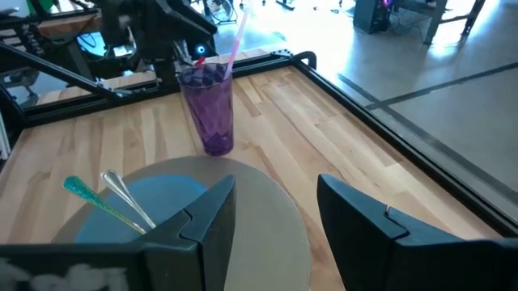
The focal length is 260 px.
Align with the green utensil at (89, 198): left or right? Left.
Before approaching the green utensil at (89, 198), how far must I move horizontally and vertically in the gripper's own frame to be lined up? Left: 23.6 centimeters, then down: 13.7 centimeters.
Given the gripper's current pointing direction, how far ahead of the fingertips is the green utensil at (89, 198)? ~20.6 centimeters.
